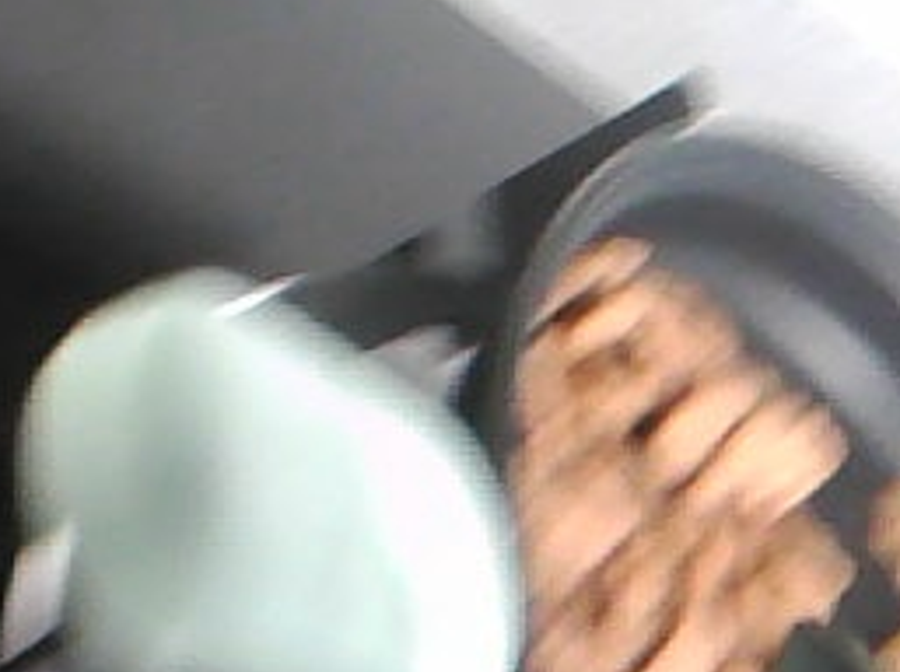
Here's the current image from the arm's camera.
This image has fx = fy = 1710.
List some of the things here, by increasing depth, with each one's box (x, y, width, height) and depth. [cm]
brown food piece: [522, 458, 126, 144]; 23.8 cm
brown food piece: [515, 332, 59, 106]; 23.9 cm
brown food piece: [592, 508, 105, 122]; 24.2 cm
brown food piece: [546, 273, 119, 95]; 25.3 cm
brown food piece: [536, 238, 115, 91]; 25.9 cm
brown food piece: [644, 364, 126, 126]; 26.2 cm
brown food piece: [634, 270, 108, 122]; 27.3 cm
brown food piece: [739, 508, 119, 150]; 28.2 cm

